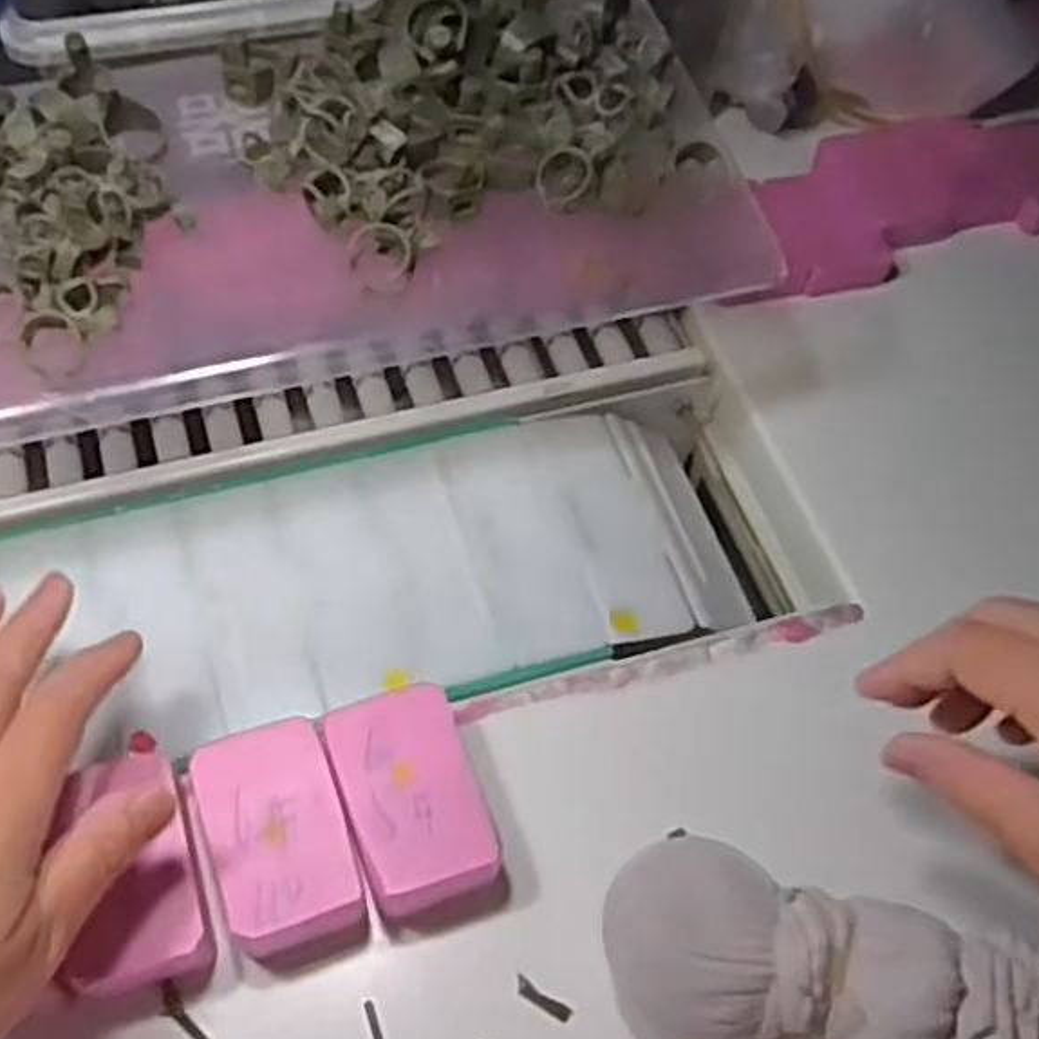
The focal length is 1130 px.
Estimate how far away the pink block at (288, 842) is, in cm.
39.6
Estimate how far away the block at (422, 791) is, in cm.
40.4
